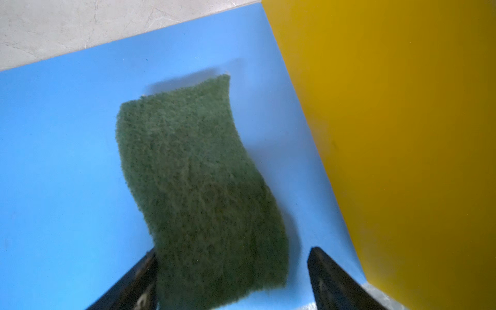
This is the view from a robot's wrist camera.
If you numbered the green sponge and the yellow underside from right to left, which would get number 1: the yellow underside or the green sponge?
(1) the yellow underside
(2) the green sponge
1
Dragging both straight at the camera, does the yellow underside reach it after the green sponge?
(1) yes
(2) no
2
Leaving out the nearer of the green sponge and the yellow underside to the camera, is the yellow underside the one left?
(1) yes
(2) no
2
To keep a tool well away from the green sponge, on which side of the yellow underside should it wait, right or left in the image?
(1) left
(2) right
2
